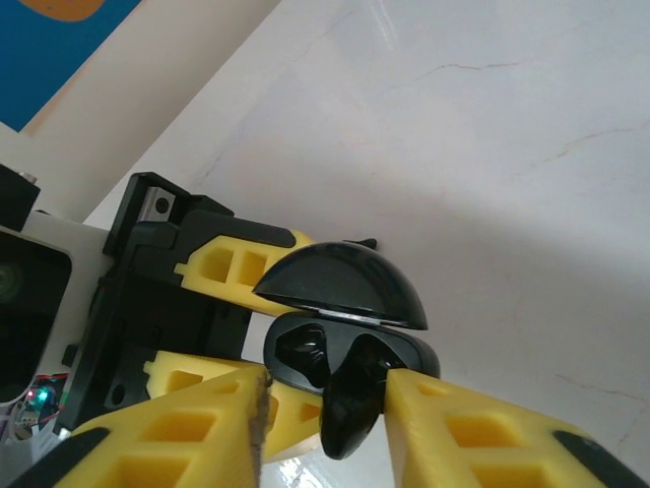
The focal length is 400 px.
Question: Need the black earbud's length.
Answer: around 27 mm

